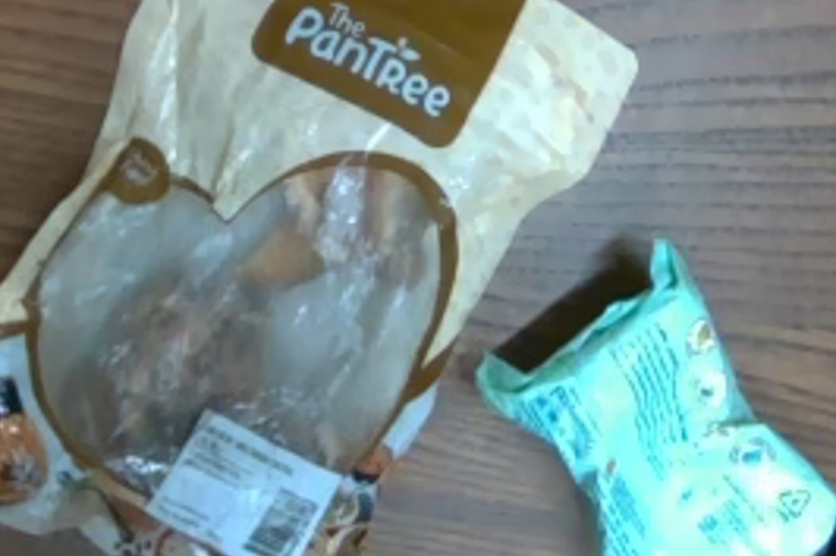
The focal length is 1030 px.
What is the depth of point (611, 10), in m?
0.335
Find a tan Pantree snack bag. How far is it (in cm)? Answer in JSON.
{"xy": [369, 95], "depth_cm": 30.5}
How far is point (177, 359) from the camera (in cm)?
30.9
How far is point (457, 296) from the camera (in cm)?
33.3
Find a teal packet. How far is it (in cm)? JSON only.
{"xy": [718, 507], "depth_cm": 31.1}
